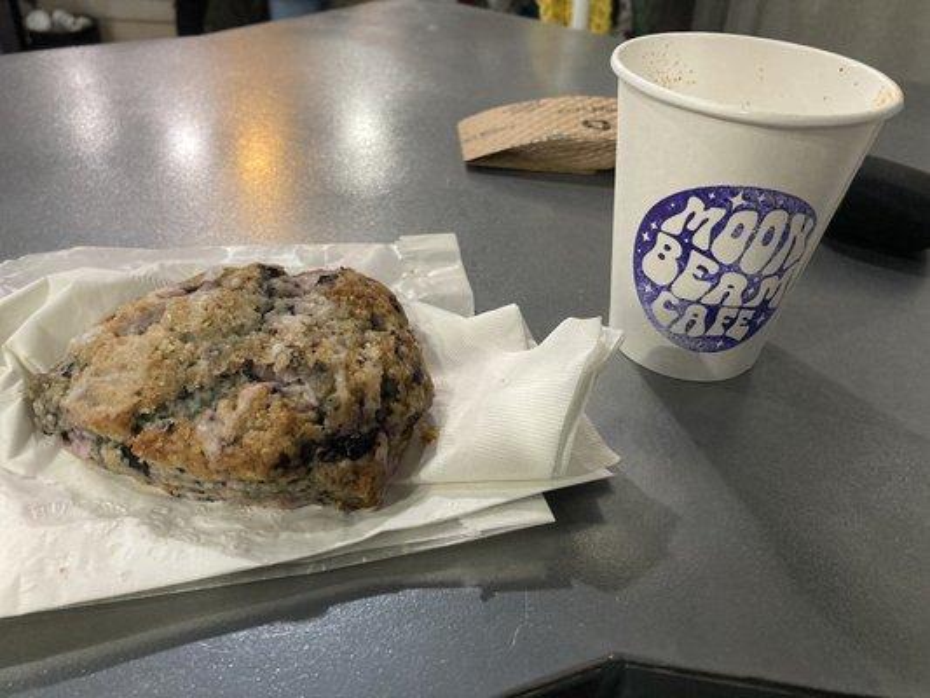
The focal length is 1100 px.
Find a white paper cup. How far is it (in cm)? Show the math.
Pixel: (726, 187)
Edges: (660, 372), (782, 44)
Size in pixels = sqrt((782 - 660)^2 + (372 - 44)^2) = 350 px
Actual size: about 11.3 cm
Depth = focal length * actual size / size in pixels = 1100 * 11.3 / 350 = 35.5 cm
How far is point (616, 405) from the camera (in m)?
0.368
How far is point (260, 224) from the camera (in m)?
0.465
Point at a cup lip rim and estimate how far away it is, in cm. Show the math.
Pixel: (754, 116)
Edges: (611, 67), (901, 109)
Size in pixels = sqrt((901 - 611)^2 + (109 - 67)^2) = 293 px
Actual size: about 8.8 cm
Depth = focal length * actual size / size in pixels = 1100 * 8.8 / 293 = 33.0 cm
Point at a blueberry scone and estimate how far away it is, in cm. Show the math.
Pixel: (246, 390)
Edges: (30, 396), (431, 383)
Size in pixels = sqrt((431 - 30)^2 + (396 - 383)^2) = 401 px
Actual size: about 11.7 cm
Depth = focal length * actual size / size in pixels = 1100 * 11.7 / 401 = 32.1 cm
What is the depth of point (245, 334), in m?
0.335
